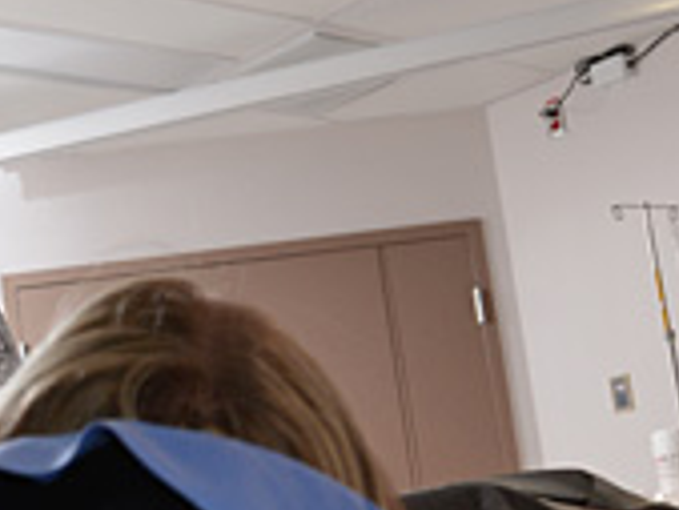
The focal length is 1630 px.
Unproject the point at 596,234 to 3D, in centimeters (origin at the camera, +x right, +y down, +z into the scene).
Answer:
(63, -5, 427)

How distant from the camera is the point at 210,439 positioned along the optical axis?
56cm

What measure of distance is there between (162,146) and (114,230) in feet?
0.89

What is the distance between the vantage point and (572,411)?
443 cm

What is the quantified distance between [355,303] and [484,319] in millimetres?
349

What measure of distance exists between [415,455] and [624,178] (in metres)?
0.95

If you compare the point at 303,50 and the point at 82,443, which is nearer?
the point at 82,443

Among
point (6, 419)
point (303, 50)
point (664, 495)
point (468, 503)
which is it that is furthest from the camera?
point (303, 50)

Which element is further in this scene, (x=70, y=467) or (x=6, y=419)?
(x=6, y=419)

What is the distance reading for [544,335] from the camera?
451 centimetres

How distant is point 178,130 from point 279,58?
0.38m

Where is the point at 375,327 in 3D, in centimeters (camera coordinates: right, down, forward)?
(9, 20, 457)

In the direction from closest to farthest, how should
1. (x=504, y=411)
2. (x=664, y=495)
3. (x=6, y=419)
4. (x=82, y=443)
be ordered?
(x=82, y=443)
(x=6, y=419)
(x=664, y=495)
(x=504, y=411)

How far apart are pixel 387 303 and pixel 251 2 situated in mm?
1306

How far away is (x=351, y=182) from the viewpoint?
4568 millimetres

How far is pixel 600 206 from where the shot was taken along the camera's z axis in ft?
14.0

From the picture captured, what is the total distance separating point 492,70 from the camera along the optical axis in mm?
4099

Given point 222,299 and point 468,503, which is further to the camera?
point 468,503

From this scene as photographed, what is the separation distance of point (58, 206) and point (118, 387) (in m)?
3.87

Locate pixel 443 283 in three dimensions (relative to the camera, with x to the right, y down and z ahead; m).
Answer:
(0.27, 0.08, 4.59)

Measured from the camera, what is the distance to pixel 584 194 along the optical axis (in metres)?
4.29

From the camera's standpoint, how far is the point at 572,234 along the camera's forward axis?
436 centimetres

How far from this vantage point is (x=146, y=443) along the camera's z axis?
53cm
